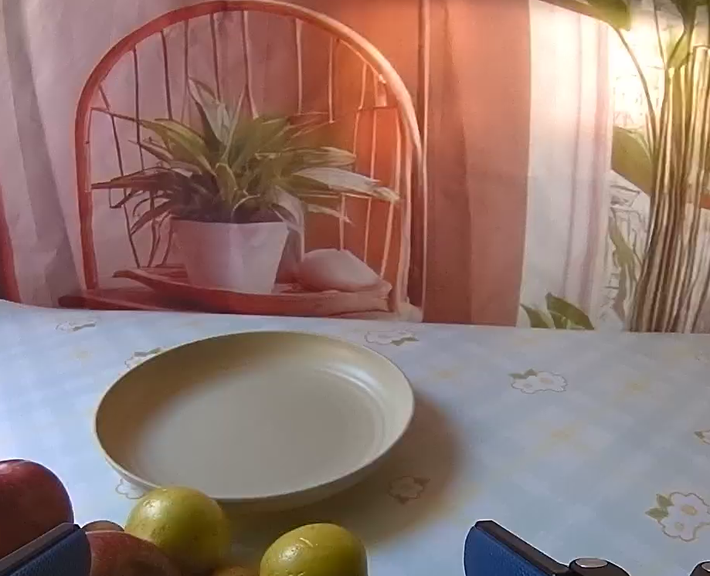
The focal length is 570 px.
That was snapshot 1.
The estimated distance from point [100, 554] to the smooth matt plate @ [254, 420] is 19.1 centimeters.
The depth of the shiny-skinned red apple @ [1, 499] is 20.9 centimeters.
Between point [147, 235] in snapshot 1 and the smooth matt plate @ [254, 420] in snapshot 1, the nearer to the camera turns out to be the smooth matt plate @ [254, 420] in snapshot 1.
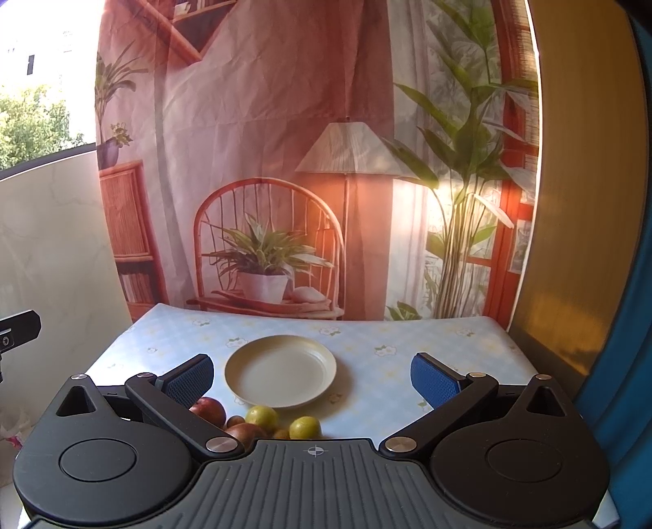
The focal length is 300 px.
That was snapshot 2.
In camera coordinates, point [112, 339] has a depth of 110.8 centimeters.
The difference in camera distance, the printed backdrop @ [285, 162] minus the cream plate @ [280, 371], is 13.2 centimeters.
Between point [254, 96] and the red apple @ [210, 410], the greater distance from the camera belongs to point [254, 96].
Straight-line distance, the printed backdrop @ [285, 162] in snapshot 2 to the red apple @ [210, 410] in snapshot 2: 55.1 centimeters.
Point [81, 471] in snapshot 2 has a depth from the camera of 3.8 centimeters.
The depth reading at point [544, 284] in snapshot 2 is 65.2 centimeters.
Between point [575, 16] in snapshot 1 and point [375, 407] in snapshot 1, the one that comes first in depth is point [375, 407] in snapshot 1.
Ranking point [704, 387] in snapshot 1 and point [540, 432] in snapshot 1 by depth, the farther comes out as point [704, 387] in snapshot 1.
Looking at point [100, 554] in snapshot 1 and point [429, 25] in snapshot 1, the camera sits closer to point [100, 554] in snapshot 1.
